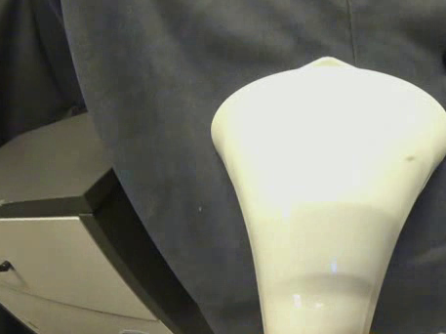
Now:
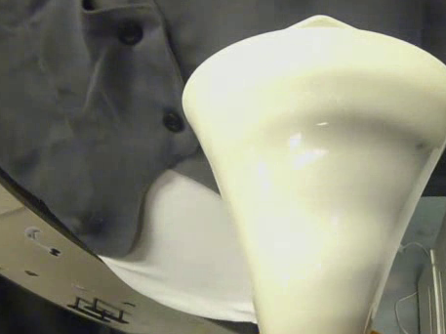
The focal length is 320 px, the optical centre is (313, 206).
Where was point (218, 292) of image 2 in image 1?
out of view
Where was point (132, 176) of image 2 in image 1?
[401, 320]
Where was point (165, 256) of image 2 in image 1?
out of view
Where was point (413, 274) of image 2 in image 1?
out of view
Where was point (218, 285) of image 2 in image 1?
out of view
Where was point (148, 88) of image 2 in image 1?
out of view
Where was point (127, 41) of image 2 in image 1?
out of view
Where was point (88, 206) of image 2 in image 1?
out of view
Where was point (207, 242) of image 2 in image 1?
out of view
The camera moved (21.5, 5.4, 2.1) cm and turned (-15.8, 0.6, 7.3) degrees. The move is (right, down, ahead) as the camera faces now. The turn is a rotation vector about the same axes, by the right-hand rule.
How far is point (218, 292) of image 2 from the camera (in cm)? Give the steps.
Same point in image 1: out of view, so can't triangulate
Depth ≈ 34.0 cm
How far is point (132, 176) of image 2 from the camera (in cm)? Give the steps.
Same point in image 1: (401, 320)
Lens distortion: too large to triangulate
Depth ≈ 22.2 cm
